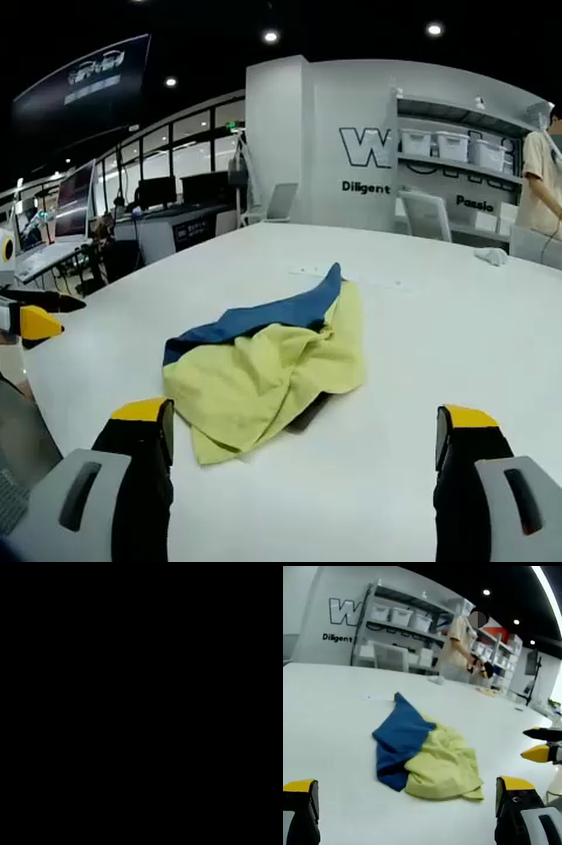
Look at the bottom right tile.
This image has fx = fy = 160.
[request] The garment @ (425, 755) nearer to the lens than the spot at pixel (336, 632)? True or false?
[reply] true
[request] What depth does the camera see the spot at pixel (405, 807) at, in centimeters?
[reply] 19.4 cm
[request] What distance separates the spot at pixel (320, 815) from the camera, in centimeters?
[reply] 13.0 cm
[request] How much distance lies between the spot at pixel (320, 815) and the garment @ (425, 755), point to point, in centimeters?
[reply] 21.4 cm
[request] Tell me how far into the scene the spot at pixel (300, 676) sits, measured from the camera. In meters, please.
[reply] 0.562 m
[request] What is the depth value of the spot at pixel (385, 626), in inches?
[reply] 97.6 in
